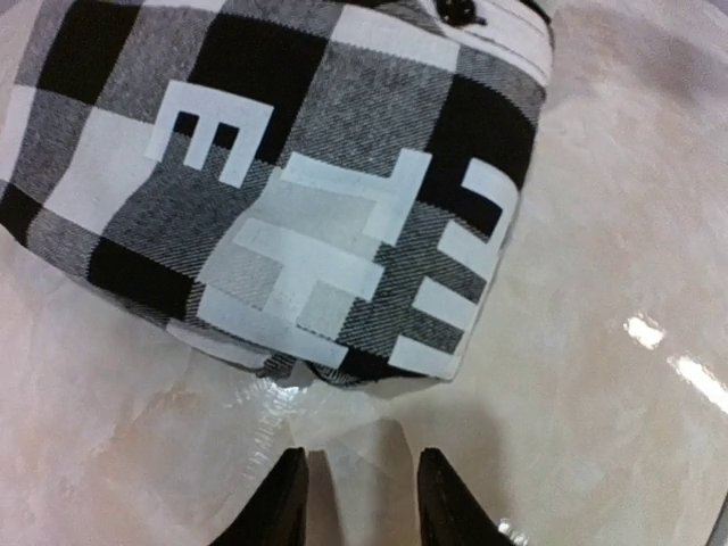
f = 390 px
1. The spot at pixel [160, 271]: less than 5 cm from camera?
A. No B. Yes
A
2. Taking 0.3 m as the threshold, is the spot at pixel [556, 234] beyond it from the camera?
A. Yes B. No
B
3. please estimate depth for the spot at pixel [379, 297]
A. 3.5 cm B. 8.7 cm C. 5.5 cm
B
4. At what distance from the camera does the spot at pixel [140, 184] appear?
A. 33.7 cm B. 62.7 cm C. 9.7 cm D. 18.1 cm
C
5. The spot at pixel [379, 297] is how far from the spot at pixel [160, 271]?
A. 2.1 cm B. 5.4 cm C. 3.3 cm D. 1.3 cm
B
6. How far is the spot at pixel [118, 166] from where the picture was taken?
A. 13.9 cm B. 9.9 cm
B
